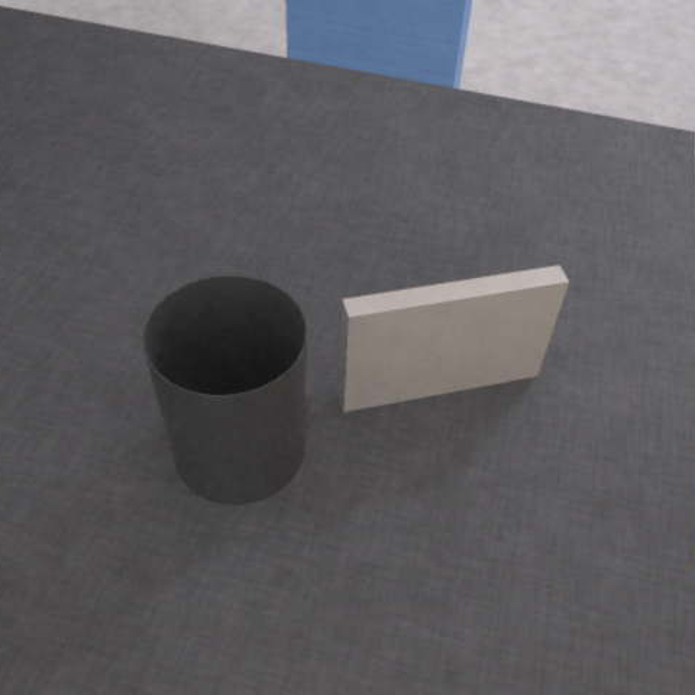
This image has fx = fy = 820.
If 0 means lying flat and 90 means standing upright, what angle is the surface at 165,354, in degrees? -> Roughly 89°.
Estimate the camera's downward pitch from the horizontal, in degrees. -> Roughly 49°.
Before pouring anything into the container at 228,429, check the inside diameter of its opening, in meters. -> Roughly 0.11 m.
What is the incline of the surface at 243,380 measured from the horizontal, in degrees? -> Roughly 89°.
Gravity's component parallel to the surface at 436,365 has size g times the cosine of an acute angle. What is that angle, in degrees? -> Roughly 0°.
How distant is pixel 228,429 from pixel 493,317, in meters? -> Roughly 0.24 m.
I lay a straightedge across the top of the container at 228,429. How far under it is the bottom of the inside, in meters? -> Roughly 0.14 m.
